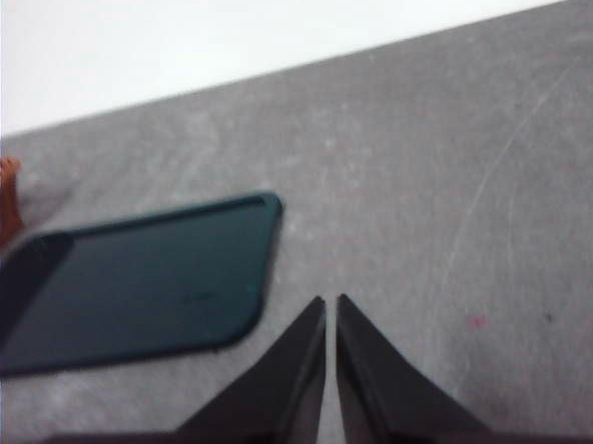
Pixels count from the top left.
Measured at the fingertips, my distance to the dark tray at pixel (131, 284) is 0.280 m.
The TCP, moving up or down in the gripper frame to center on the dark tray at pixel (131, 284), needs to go 0.116 m down.
